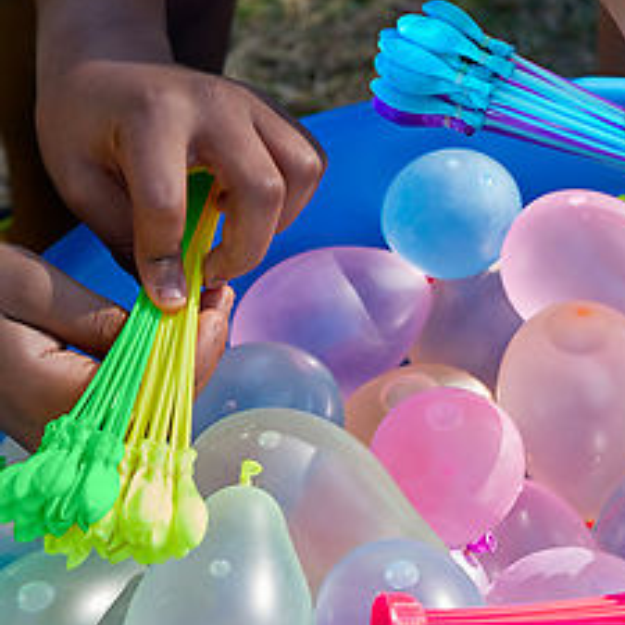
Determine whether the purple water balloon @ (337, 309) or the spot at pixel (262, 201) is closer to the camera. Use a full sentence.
Of the purple water balloon @ (337, 309) and the spot at pixel (262, 201), the camera is closer to the spot at pixel (262, 201).

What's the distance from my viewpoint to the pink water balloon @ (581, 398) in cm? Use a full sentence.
The distance from the camera to the pink water balloon @ (581, 398) comes out to 113.4 centimeters.

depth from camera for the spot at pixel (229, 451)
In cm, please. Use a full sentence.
Seen from the camera, the spot at pixel (229, 451) lies at a depth of 105.5 centimeters.

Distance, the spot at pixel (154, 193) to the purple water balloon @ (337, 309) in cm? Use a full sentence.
Measured in 3D, the distance from the spot at pixel (154, 193) to the purple water balloon @ (337, 309) is 20.4 centimeters.

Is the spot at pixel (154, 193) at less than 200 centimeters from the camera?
Yes.

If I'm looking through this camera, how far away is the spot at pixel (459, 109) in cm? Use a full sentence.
The camera is separated from the spot at pixel (459, 109) by 109.2 centimeters.

